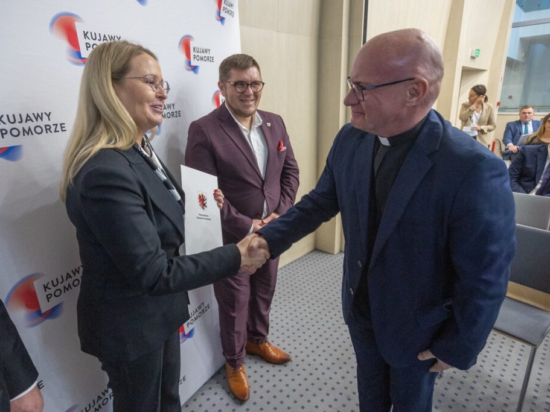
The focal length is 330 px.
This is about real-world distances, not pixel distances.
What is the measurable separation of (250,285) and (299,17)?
247 centimetres

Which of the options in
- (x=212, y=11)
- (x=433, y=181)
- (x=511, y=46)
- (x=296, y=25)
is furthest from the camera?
(x=511, y=46)

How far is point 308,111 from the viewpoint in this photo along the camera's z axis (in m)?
3.47

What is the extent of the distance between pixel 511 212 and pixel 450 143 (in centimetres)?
28

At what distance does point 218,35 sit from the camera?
2.03 meters

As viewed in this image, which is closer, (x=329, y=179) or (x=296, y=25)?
(x=329, y=179)

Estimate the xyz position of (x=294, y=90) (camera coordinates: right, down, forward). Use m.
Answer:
(0.20, -1.14, 3.26)

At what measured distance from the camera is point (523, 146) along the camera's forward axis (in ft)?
11.3

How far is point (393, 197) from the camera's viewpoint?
1097 mm

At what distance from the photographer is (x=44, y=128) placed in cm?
128

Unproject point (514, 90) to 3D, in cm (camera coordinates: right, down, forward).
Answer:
(686, -333, 925)

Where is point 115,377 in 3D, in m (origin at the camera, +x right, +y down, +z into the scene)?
(-0.62, 0.67, 1.31)

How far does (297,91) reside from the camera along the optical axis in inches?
129

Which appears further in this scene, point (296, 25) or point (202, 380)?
point (296, 25)

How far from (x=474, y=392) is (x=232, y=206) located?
1966 millimetres

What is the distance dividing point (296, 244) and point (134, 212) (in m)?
2.91

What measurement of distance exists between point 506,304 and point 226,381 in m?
1.92

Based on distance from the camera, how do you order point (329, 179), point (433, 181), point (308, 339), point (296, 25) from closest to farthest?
point (433, 181), point (329, 179), point (308, 339), point (296, 25)

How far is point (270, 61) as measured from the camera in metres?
2.95

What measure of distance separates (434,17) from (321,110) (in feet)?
8.79

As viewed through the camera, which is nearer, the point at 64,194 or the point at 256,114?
the point at 64,194

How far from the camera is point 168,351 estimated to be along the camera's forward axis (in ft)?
4.96

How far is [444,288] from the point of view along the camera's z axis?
45.0 inches
